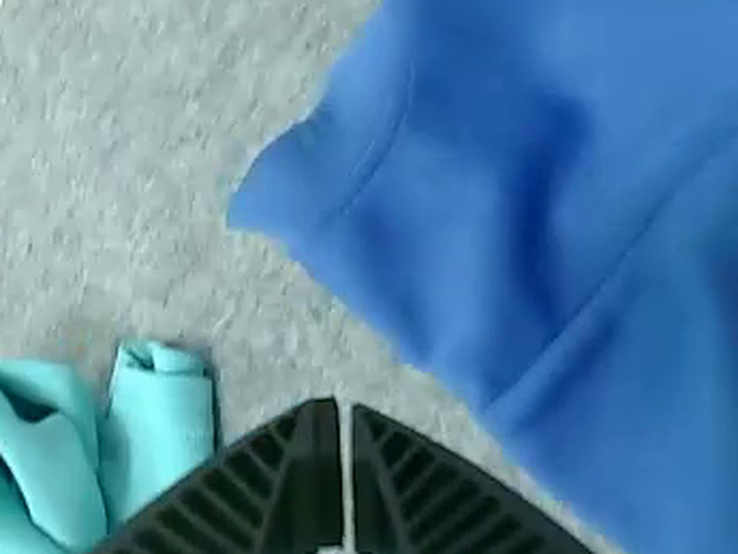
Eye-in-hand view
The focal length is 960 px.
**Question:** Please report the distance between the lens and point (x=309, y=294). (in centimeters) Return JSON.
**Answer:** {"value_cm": 27.6}

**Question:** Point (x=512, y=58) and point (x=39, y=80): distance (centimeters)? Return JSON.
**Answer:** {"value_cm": 25.7}

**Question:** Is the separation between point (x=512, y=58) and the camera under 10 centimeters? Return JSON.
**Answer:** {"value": false}

